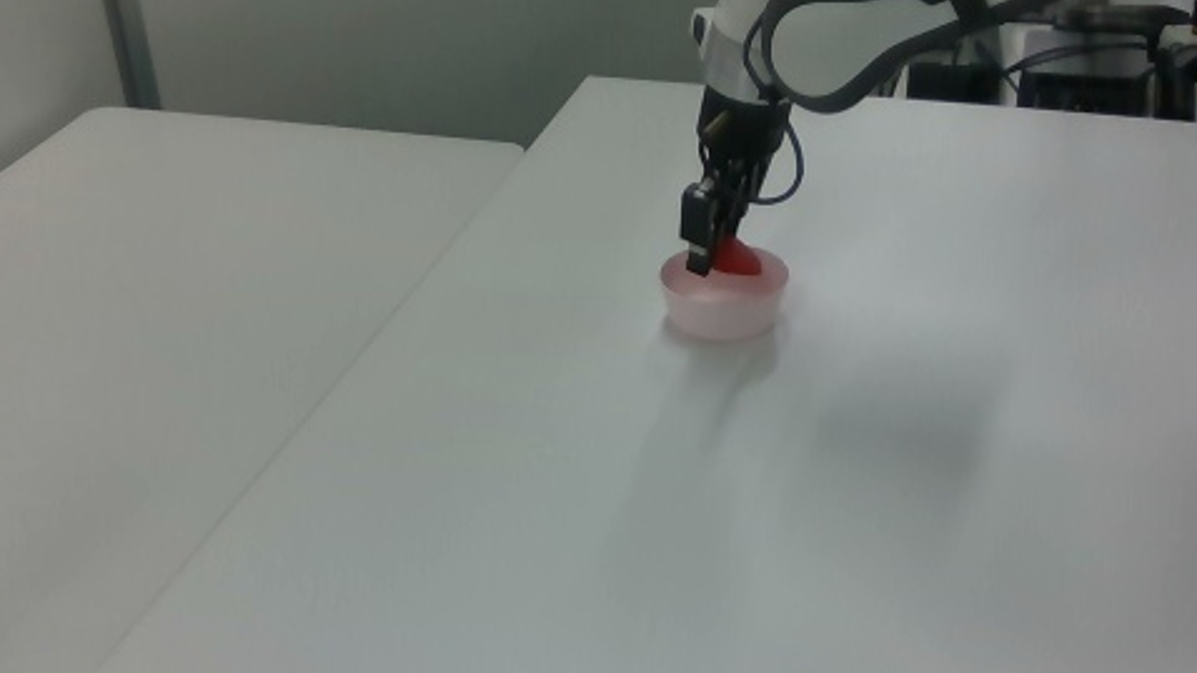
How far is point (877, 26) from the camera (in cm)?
106.6
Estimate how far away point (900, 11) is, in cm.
105.5
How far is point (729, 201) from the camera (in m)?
1.32
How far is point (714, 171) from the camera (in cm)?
130.3
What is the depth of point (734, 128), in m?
1.27
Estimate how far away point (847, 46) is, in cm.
107.8
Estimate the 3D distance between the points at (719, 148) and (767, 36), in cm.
17.2
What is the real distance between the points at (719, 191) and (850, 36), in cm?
25.4
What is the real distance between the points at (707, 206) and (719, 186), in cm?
2.7
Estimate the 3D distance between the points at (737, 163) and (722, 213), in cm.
4.7
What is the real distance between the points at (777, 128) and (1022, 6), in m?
0.28
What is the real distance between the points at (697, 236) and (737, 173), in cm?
6.3
